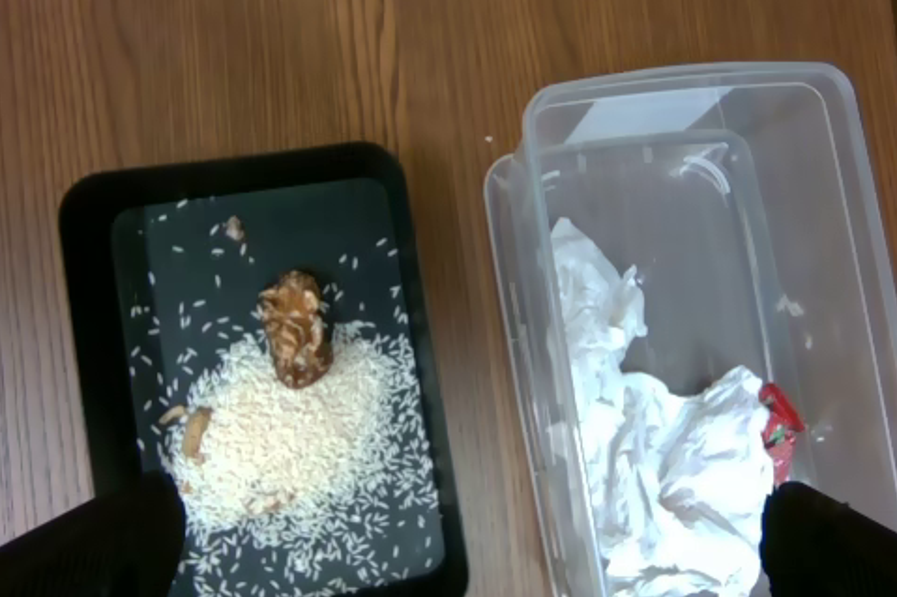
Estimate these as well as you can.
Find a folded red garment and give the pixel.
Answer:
No folded red garment in this image
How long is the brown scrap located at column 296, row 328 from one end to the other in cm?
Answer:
Approx. 6.5 cm
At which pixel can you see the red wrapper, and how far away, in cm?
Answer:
column 776, row 420, 36.2 cm
